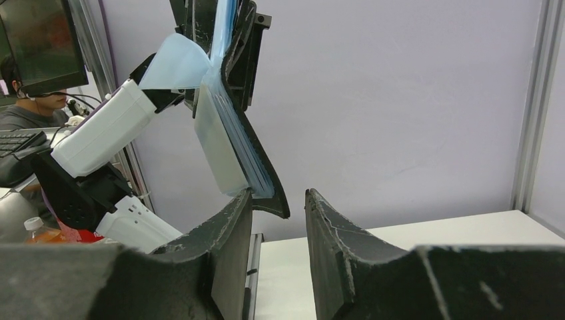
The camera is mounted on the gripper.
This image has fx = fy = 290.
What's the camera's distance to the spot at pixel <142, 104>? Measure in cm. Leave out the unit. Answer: 37.3
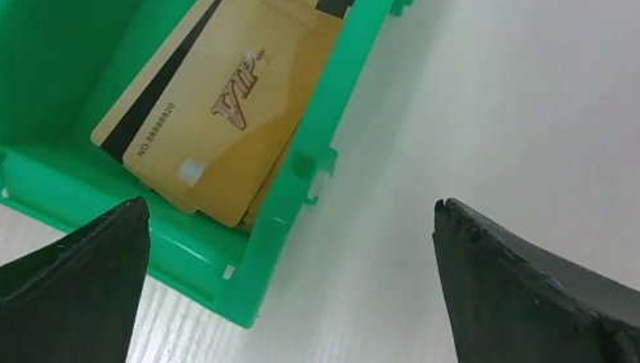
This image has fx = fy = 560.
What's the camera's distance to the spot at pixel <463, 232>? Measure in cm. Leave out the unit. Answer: 12.6
